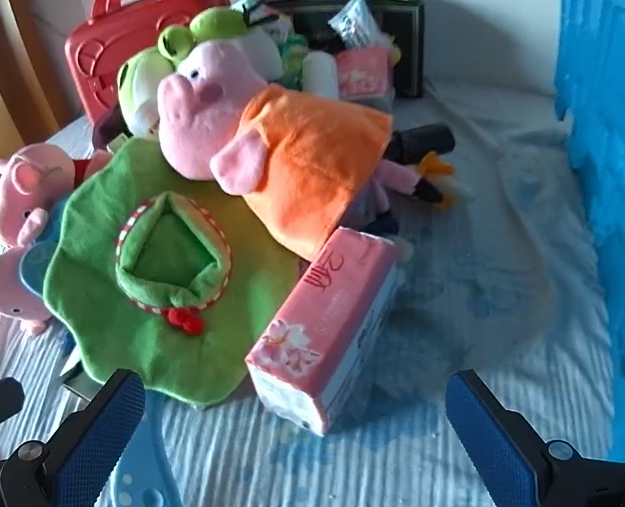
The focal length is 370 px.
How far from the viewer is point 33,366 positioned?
284 mm

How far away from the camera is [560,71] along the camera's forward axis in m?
0.36

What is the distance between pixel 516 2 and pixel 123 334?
792 mm

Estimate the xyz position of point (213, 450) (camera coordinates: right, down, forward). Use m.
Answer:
(-0.072, 0.144, 0.233)

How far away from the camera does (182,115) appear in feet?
0.81

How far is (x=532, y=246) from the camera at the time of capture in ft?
1.09

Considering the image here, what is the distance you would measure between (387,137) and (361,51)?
0.862 ft

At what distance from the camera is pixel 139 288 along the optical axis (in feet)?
0.82

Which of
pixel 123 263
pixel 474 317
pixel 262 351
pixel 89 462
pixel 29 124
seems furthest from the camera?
pixel 29 124

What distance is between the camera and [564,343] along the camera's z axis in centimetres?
25.8

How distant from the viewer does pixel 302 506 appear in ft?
0.67

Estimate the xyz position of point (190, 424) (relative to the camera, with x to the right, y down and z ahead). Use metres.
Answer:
(-0.093, 0.131, 0.248)

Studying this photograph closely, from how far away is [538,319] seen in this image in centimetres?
27.8

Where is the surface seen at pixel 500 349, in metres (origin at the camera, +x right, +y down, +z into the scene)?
(0.155, 0.078, 0.267)

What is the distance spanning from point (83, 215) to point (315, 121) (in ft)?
0.67

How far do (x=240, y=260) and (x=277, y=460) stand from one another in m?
0.15

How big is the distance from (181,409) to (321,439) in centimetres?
11.2

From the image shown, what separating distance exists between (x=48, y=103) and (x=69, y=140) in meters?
0.17

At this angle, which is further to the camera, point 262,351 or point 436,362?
point 436,362

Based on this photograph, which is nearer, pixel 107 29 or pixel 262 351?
pixel 262 351

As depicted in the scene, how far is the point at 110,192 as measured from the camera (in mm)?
269

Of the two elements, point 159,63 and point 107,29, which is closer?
point 159,63

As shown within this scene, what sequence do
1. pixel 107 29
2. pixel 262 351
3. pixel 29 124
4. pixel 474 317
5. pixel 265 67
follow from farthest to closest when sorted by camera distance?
pixel 29 124 → pixel 107 29 → pixel 265 67 → pixel 474 317 → pixel 262 351
